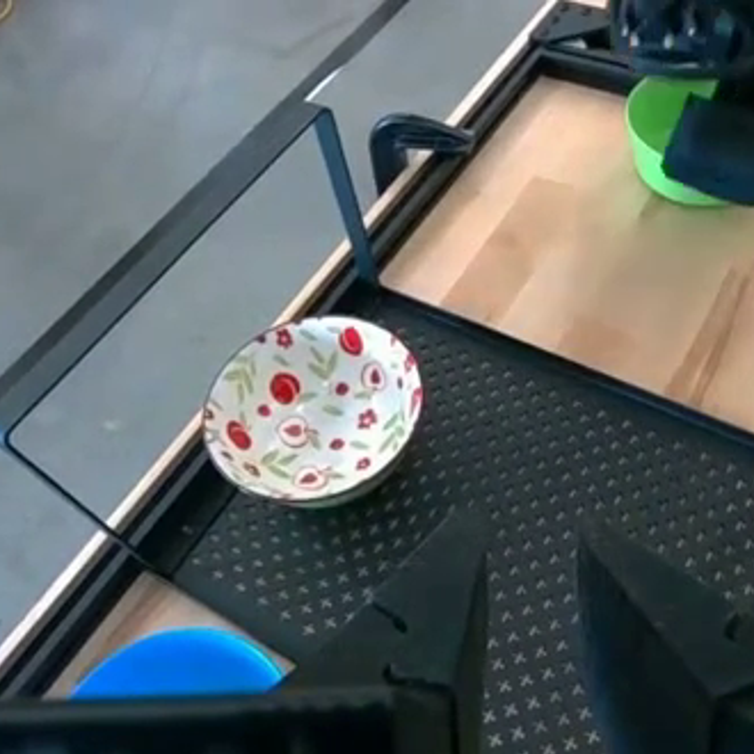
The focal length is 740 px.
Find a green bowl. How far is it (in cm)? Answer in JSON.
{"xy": [654, 106], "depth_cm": 56.7}
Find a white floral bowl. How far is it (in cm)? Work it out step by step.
Location: (314, 403)
Endpoints: (217, 377), (406, 440)
Apparent size = √((406 - 217)² + (440 - 377)²) = 199 px
True size ≈ 11.2 cm
Depth = focal length × true size / apparent size = 740 × 11.2 / 199 = 41.6 cm
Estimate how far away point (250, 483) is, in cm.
38.2
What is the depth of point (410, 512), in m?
0.42
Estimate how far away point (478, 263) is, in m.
0.52
